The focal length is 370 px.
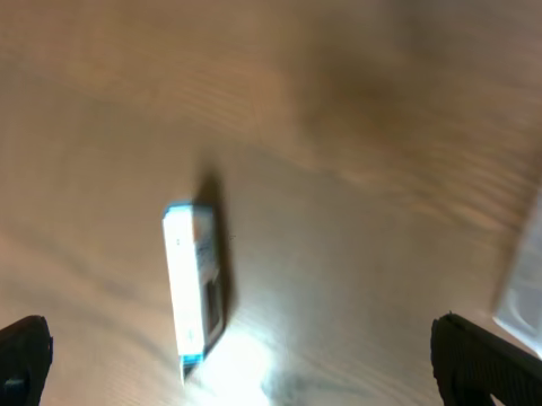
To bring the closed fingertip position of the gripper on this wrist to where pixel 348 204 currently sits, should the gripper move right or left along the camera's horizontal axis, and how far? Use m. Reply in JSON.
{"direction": "right", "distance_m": 0.083}

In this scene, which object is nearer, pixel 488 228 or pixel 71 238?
pixel 488 228

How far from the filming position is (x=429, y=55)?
0.373m

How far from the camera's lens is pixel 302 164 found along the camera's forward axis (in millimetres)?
378

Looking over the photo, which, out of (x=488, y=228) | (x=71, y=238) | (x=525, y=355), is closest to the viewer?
(x=525, y=355)

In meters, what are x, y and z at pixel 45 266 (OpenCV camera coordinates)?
(-0.256, 0.072, 0.400)

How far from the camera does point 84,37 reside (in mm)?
413

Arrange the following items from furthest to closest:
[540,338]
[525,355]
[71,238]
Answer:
[71,238] → [540,338] → [525,355]

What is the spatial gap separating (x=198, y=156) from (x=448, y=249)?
0.267 meters

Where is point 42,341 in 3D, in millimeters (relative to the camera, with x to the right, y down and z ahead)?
(-54, 33, 83)

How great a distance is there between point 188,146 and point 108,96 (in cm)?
11.2

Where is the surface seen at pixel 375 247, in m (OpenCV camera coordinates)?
(0.102, 0.044, 0.365)

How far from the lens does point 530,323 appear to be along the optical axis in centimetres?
34.6

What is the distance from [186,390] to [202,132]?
272 mm

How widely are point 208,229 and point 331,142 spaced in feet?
0.497

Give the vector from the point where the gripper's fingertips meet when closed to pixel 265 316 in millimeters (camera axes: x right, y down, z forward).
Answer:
(1, 81, 277)

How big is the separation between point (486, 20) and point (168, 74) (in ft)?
1.076

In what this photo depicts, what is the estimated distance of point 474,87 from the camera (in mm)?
367

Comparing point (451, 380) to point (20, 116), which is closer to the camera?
point (451, 380)

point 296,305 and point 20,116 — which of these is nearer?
point 296,305

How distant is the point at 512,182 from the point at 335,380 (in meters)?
0.254

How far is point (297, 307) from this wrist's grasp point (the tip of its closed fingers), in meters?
0.285

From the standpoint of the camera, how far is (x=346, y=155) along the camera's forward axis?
37.4 cm

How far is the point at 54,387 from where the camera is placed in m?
0.391

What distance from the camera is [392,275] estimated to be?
362 millimetres

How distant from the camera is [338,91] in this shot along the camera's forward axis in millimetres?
380

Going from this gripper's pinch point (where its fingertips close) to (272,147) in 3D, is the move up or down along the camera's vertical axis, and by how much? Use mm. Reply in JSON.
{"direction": "up", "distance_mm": 92}
